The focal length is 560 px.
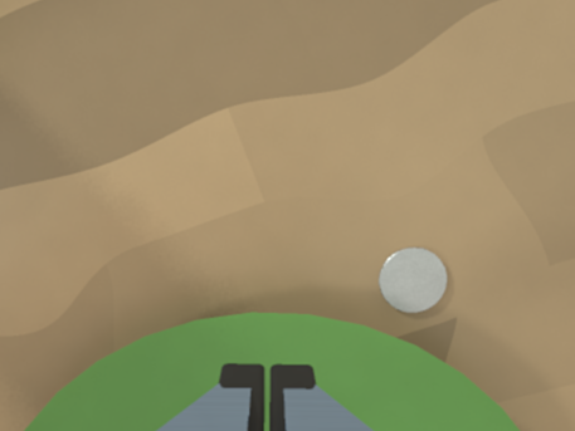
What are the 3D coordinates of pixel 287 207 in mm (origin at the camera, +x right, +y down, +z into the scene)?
(0, -2, 184)

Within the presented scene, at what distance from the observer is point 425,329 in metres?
0.191

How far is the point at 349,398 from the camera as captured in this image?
0.184m

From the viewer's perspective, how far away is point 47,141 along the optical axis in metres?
0.180

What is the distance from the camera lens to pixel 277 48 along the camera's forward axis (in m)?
0.177

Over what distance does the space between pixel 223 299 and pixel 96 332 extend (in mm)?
45

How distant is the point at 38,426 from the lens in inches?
6.81

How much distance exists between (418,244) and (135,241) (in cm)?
9.3

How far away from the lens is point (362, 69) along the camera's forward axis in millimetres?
178

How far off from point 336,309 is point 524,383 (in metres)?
0.069

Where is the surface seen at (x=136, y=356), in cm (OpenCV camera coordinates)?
(-4.7, 4.4, 17.1)

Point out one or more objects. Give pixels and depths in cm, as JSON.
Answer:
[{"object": "coin", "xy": [413, 279], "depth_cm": 18.6}]

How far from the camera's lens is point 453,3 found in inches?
6.92

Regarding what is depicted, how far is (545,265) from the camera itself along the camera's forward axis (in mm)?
188
